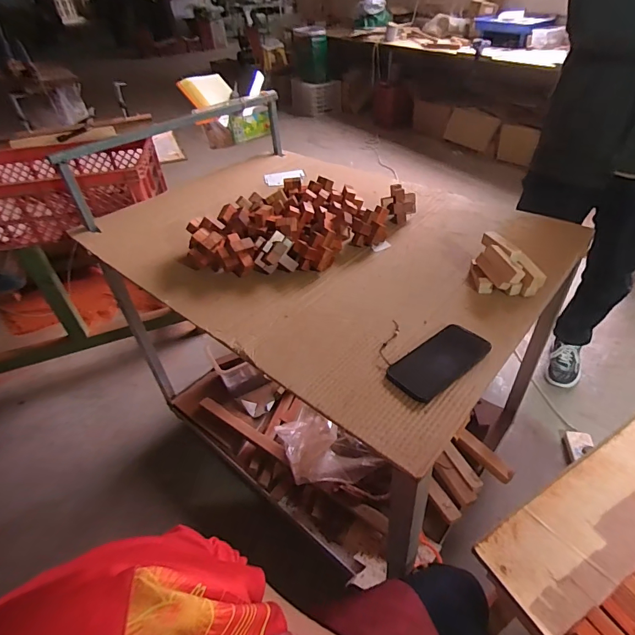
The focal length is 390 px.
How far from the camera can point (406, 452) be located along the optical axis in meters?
0.495

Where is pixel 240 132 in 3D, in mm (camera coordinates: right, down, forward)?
(-234, -564, 1203)

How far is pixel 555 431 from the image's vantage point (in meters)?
1.373

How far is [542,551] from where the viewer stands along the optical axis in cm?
59.4

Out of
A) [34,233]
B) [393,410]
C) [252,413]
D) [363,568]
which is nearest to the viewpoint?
[393,410]

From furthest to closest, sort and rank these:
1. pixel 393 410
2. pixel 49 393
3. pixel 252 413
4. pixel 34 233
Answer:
pixel 49 393 > pixel 252 413 > pixel 34 233 > pixel 393 410

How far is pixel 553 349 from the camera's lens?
1542mm

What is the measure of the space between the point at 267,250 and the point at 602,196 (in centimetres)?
96.1

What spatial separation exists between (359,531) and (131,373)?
45.57 inches

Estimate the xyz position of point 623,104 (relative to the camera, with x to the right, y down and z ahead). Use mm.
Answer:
(625, -436, 806)

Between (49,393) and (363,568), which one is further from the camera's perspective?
(49,393)

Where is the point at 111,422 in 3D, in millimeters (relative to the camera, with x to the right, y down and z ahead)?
(-807, 414, 1548)

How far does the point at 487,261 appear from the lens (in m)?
0.721

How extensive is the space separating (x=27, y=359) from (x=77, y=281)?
0.510 m

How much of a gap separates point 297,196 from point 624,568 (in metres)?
0.921

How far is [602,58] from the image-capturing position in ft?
2.615

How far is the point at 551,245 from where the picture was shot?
0.788m

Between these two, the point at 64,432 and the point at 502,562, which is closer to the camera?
the point at 502,562

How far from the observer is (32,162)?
4.147 ft

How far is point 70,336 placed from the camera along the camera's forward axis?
168.7cm

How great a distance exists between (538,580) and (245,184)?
3.687ft

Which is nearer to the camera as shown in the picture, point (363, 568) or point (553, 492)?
point (553, 492)

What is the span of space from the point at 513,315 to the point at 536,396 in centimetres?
99.9
